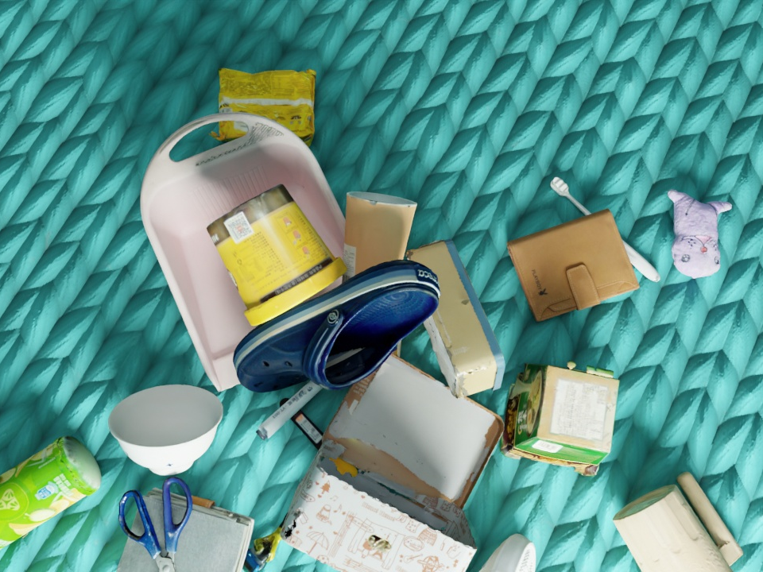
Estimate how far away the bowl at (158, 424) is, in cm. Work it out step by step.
Edges: (107, 420), (221, 419)
True span: about 12.4 cm
Span in the image = sqrt((221 - 107)^2 + (420 - 419)^2) = 114 px
Focal length: about 730 px
Distance from the camera = focal length * true span / span in the image = 730 * 12.4 / 114 = 79.4 cm
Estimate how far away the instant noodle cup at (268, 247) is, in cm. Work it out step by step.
Edges: (245, 201), (302, 302)
True span: about 12.2 cm
Span in the image = sqrt((302 - 245)^2 + (302 - 201)^2) = 116 px
Distance from the camera = focal length * true span / span in the image = 730 * 12.2 / 116 = 76.8 cm
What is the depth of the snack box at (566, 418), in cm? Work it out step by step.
Edges: (506, 402), (613, 427)
True span: about 12.1 cm
Span in the image = sqrt((613 - 506)^2 + (427 - 402)^2) = 110 px
Distance from the camera = focal length * true span / span in the image = 730 * 12.1 / 110 = 80.3 cm
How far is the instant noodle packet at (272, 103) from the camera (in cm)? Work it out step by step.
Edges: (218, 106), (314, 106)
True span: about 12.0 cm
Span in the image = 314 - 218 = 96 px
Distance from the camera = focal length * true span / span in the image = 730 * 12.0 / 96 = 91.2 cm
